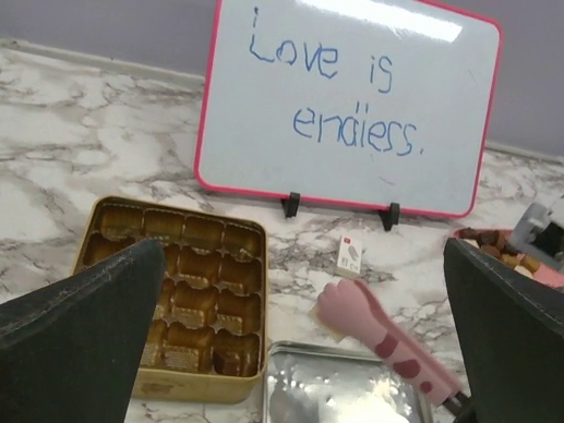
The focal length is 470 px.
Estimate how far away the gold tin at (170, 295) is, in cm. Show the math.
Physical span ~ 18.7 cm
Opposite edges: (163, 398), (177, 208)
Span in the image = sqrt((177 - 163)**2 + (398 - 208)**2) = 191 px
Distance = focal length * physical span / span in the image = 470 * 18.7 / 191 = 46.0 cm
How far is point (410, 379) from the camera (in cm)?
37.1
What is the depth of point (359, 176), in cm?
65.4
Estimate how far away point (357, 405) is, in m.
0.49
